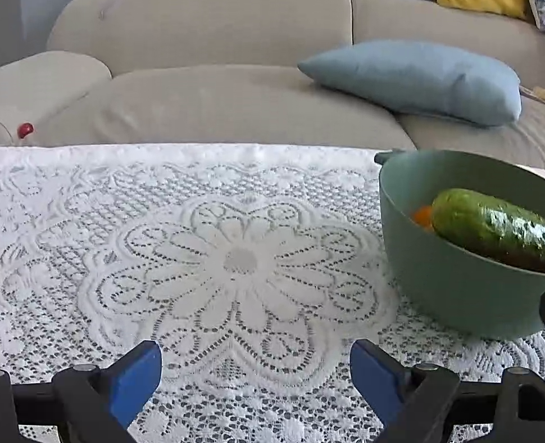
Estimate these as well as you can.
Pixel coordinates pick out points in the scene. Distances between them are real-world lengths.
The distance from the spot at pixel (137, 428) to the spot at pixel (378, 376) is 15.4 cm.
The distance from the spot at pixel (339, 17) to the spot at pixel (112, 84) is 70.8 cm.
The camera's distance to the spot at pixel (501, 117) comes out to 67.1 cm.
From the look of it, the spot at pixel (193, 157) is 53.8 cm from the camera.
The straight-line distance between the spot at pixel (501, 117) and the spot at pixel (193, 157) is 54.9 cm.
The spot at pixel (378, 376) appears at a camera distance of 11.5 cm.
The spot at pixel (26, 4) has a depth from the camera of 127.2 cm.
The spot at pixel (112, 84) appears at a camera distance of 94.7 cm.
